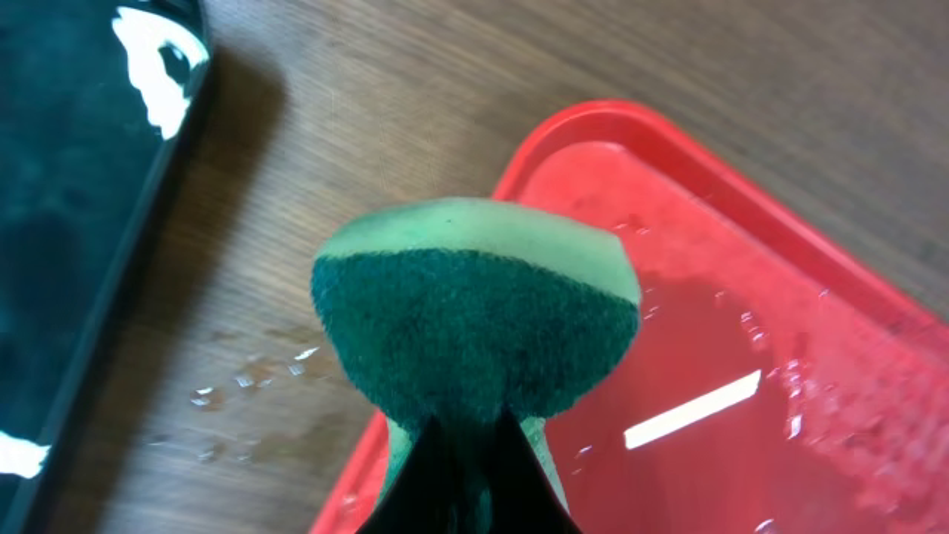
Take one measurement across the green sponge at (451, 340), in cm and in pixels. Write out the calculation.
Real size ~ 5.6 cm
Edge pixels: (329, 334), (625, 349)
Size in pixels = sqrt((625 - 329)**2 + (349 - 334)**2) = 296 px
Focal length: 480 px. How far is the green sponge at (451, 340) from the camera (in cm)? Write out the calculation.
Depth = focal length * real size / size in pixels = 480 * 5.6 / 296 = 9.1 cm
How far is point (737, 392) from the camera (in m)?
0.239
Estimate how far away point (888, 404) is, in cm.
26.3
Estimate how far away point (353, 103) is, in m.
0.188
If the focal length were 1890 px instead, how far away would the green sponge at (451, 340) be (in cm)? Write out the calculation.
Depth = focal length * real size / size in pixels = 1890 * 5.6 / 296 = 35.8 cm
